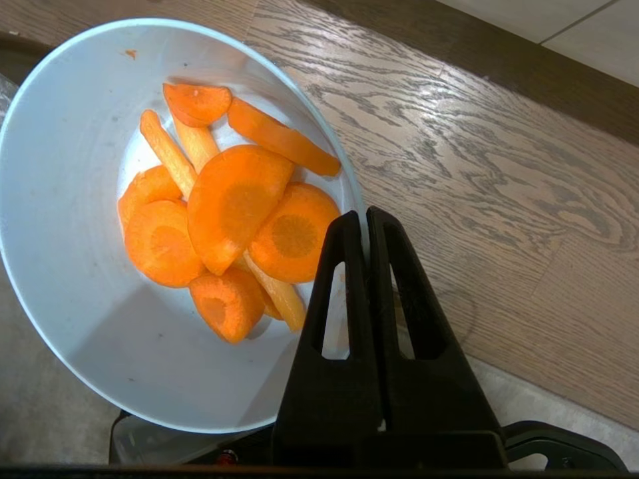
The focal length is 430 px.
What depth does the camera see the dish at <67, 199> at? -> 16cm.
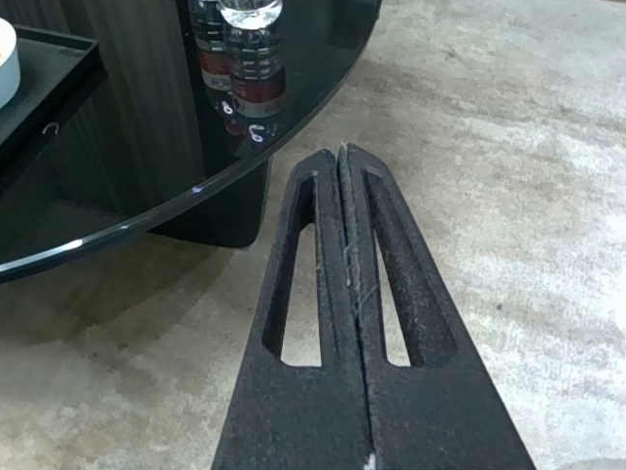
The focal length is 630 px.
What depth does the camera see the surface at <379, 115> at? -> 122cm.
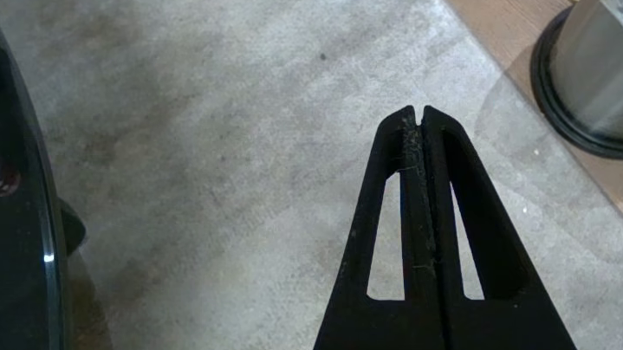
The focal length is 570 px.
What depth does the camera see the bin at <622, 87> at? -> 59cm.
